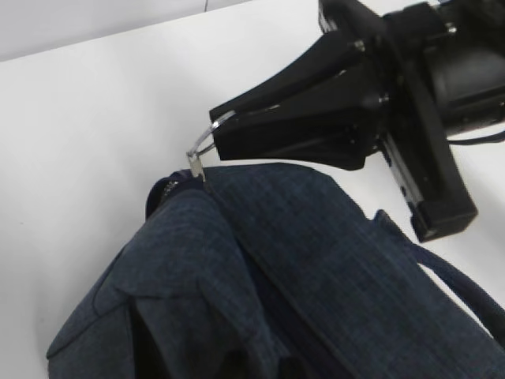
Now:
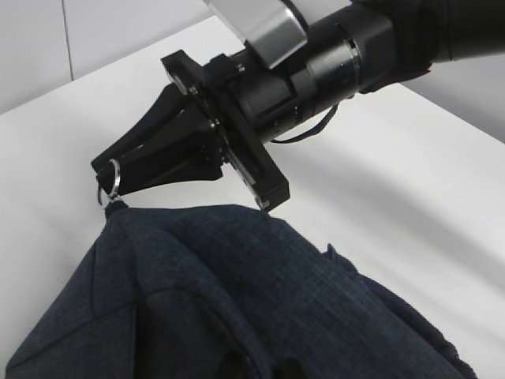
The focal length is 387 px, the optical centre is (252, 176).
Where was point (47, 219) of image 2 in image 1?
[153, 140]
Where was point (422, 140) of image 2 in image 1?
out of view
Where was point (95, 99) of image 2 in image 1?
[219, 36]
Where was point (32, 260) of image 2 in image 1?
[133, 174]
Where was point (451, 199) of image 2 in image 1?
out of view
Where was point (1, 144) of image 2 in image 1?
[127, 57]
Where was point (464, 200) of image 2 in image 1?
out of view
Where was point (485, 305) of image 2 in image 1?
out of view
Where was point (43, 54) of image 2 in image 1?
out of view
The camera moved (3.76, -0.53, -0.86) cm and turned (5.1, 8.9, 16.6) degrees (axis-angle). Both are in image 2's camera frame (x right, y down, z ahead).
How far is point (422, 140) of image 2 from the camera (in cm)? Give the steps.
Same point in image 1: out of view, so can't triangulate
Estimated depth ≈ 56.5 cm
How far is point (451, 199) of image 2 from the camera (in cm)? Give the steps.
Same point in image 1: out of view, so can't triangulate
Estimated depth ≈ 50.3 cm
